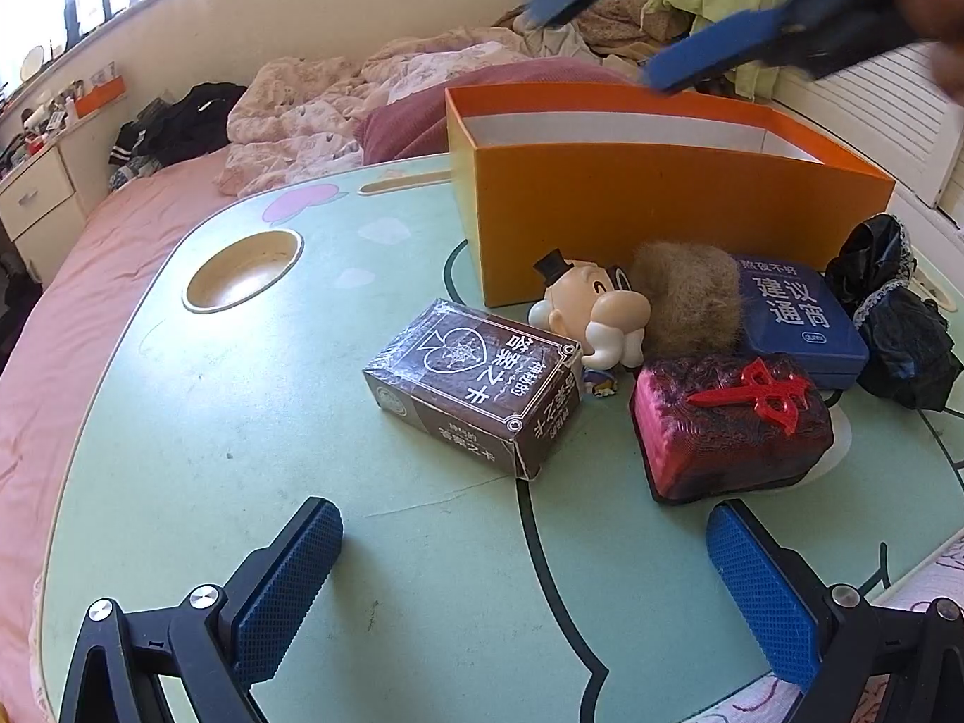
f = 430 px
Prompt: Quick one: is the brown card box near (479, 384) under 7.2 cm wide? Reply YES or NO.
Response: YES

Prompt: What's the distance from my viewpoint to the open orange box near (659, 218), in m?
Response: 0.143 m

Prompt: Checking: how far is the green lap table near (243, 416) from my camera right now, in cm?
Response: 13.6 cm

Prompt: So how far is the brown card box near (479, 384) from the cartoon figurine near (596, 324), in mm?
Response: 40 mm

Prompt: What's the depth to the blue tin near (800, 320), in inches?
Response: 5.1 in

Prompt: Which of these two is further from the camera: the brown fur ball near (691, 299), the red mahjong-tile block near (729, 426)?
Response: the brown fur ball

